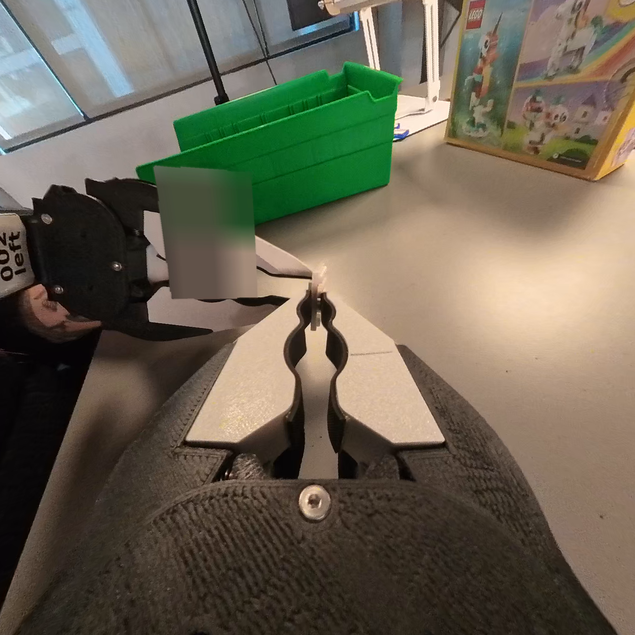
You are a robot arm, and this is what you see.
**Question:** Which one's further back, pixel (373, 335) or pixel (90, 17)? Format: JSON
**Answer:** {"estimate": "pixel (90, 17)"}

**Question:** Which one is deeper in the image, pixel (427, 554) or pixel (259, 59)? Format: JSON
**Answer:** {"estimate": "pixel (259, 59)"}

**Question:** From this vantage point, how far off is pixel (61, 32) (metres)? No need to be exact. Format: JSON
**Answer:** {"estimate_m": 1.8}

